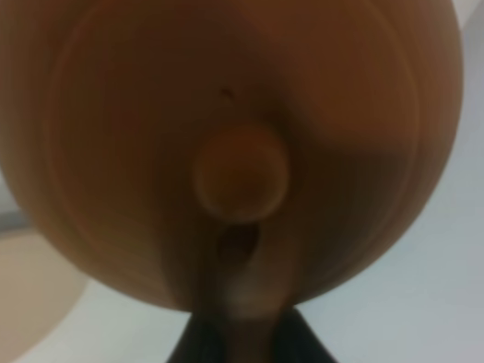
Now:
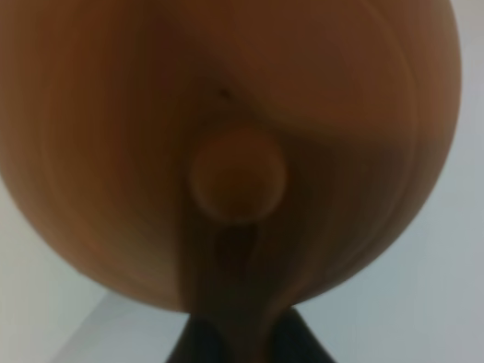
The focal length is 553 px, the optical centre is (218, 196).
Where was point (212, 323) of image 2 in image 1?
on the gripper
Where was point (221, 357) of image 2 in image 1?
on the gripper
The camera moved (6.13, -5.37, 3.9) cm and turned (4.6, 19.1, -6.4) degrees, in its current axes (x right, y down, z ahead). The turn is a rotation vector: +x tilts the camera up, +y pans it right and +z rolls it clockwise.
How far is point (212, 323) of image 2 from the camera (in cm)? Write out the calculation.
In image 1: it moves with the camera, so can't triangulate
Estimated depth ≈ 10.9 cm
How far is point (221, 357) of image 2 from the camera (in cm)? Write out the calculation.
In image 1: it moves with the camera, so can't triangulate
Estimated depth ≈ 10.3 cm
